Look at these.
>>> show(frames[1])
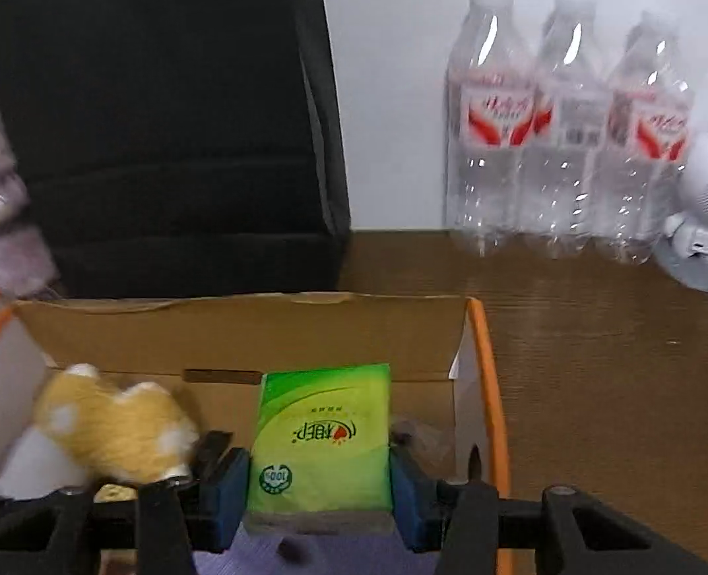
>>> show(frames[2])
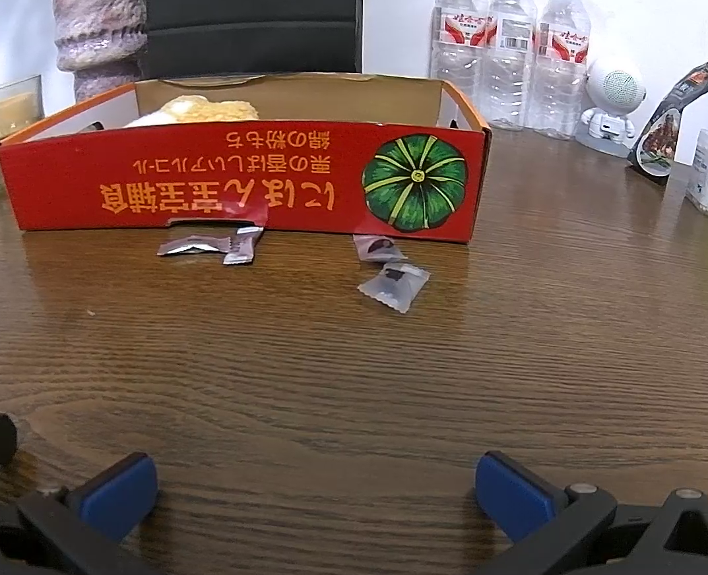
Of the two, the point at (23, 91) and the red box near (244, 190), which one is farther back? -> The point at (23, 91)
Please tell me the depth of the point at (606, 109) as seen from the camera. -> Around 0.565 metres
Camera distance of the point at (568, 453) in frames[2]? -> Around 0.164 metres
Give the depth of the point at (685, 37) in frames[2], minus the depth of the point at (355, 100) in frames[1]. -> 0.122 metres
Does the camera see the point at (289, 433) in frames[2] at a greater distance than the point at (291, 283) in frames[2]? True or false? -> False
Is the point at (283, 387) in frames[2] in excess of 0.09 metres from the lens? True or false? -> True
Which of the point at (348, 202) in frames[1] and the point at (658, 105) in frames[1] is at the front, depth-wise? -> The point at (658, 105) in frames[1]
